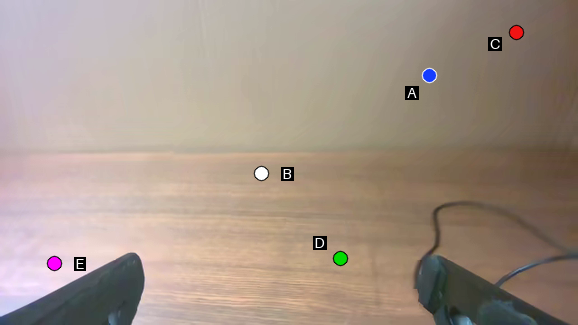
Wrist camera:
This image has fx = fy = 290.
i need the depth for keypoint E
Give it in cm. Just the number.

36.5

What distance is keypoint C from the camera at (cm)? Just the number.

52.6

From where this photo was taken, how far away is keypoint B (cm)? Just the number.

56.1

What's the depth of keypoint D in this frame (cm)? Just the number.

35.4

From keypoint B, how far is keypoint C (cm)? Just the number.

53.5

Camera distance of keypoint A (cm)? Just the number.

57.1

